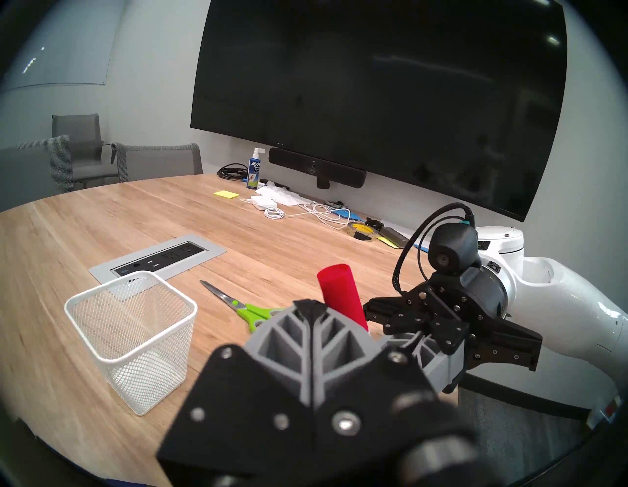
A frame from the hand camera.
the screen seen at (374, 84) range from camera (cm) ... 86.3
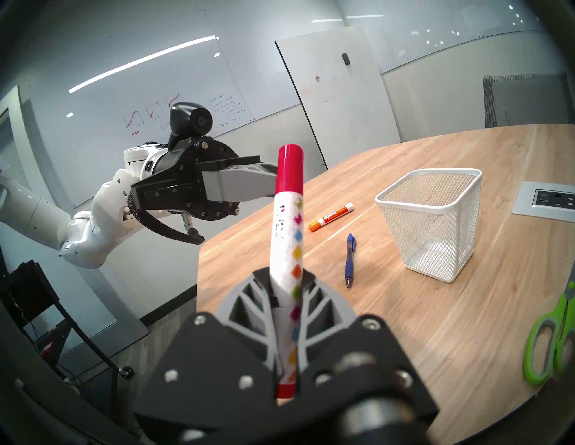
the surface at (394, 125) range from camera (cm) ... 252.9
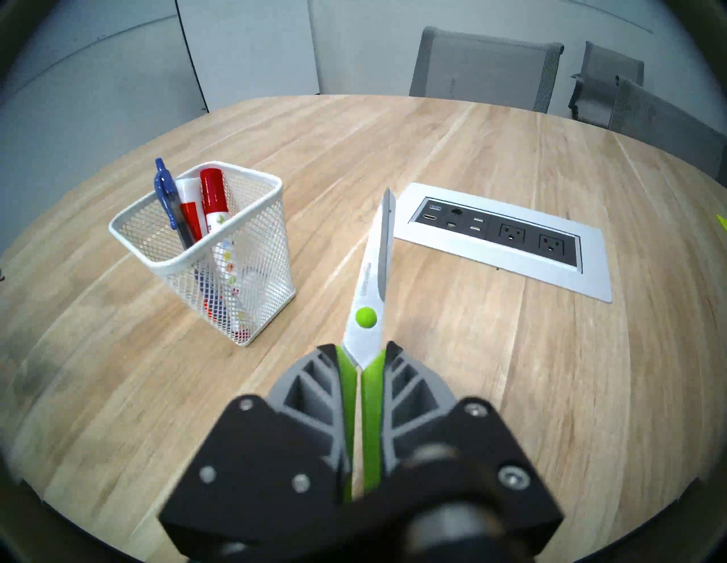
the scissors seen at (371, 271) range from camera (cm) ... 13.6
